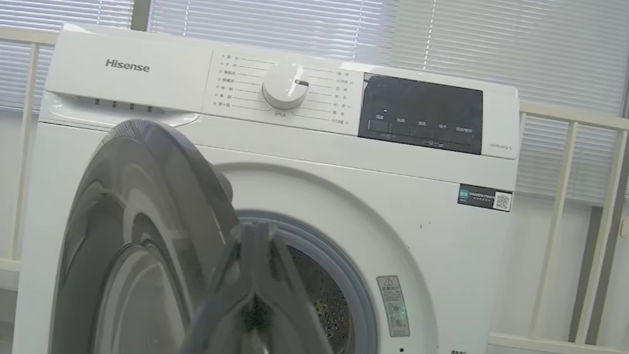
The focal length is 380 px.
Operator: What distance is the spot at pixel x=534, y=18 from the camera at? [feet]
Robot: 4.5
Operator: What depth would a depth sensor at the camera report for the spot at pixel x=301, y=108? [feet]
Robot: 1.5
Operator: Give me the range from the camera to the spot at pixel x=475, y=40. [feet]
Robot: 4.4
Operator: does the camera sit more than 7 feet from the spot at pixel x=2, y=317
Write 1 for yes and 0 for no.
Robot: 0
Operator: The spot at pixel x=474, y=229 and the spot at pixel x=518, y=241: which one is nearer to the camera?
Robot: spot at pixel x=474, y=229
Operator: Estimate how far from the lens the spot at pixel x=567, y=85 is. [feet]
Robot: 4.5
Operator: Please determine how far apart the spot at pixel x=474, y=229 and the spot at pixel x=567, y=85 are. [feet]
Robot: 3.8
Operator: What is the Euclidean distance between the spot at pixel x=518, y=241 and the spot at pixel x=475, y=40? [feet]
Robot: 2.3
